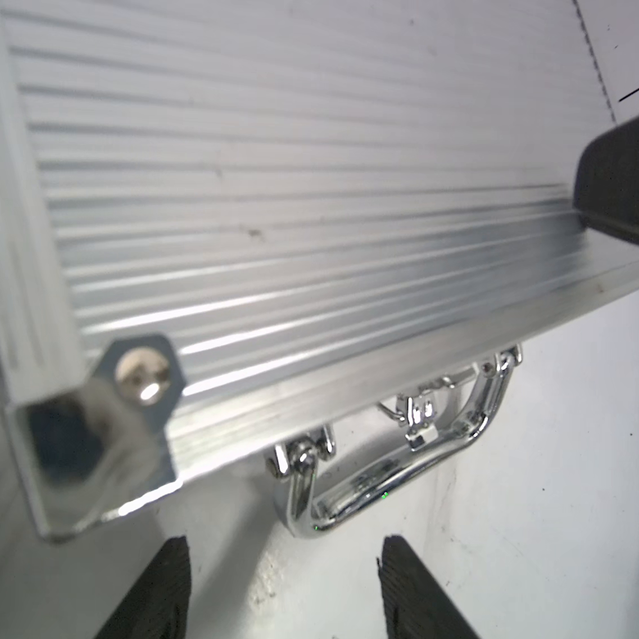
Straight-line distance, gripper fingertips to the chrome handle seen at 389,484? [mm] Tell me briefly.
Right now, the chrome handle seen at 389,484 is 59 mm from the gripper tips.
